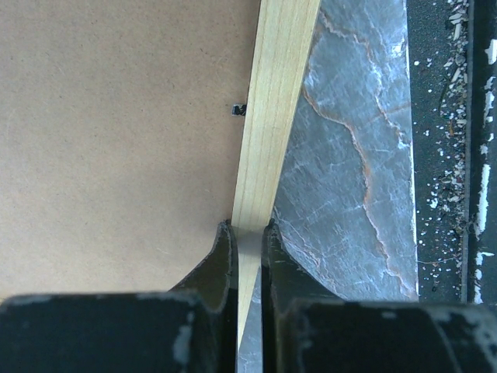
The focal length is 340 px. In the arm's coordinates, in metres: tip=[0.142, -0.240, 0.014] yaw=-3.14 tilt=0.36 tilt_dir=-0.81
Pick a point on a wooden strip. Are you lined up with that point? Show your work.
Wooden strip: pixel (286, 17)
Spot straight below the gripper: (256, 218)
Offset right in the image ≈ 0.010 m
Offset up in the image ≈ 0.085 m
Image right, in the arm's axes = (cos(yaw), sin(yaw)) = (cos(-3.14), sin(-3.14)) = (-1.000, -0.002)
Image up, in the arm's axes = (-sin(yaw), cos(yaw)) = (0.002, -1.000)
Move = offset right · image right + offset up · image up = 0.010 · (-1.000, -0.002) + 0.085 · (0.002, -1.000) = (-0.010, -0.085) m
New position = tip + move = (0.142, -0.240) + (-0.010, -0.085) = (0.132, -0.325) m
Length of the move = √((-0.010)² + (-0.085)²) = 0.086 m
Lined up (within 0.02 m)? 0.086 ≥ 0.02, so no
